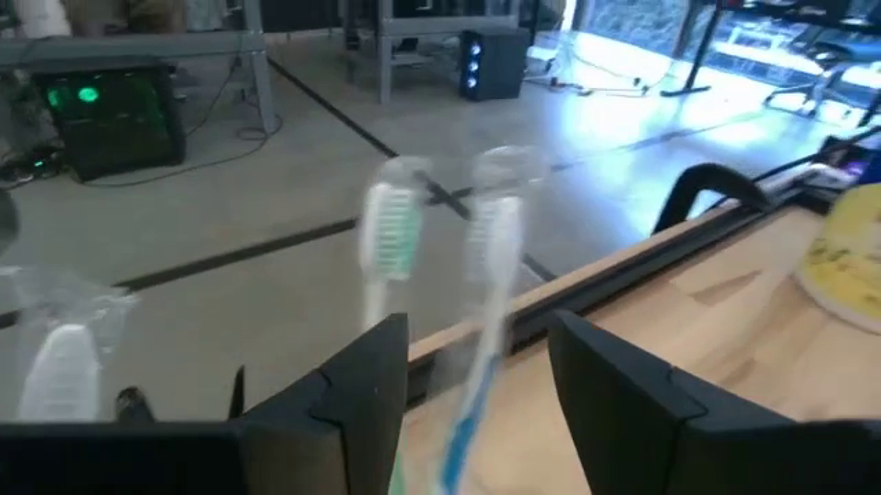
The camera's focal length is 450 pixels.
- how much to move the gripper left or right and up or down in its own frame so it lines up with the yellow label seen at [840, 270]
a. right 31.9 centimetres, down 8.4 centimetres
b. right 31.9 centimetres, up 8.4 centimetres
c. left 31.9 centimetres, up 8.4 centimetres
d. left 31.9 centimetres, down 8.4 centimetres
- a. right 31.9 centimetres, down 8.4 centimetres
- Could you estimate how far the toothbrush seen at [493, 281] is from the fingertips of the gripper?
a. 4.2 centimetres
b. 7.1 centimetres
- a. 4.2 centimetres
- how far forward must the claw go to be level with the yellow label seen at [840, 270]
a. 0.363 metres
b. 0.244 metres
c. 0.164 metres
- b. 0.244 metres
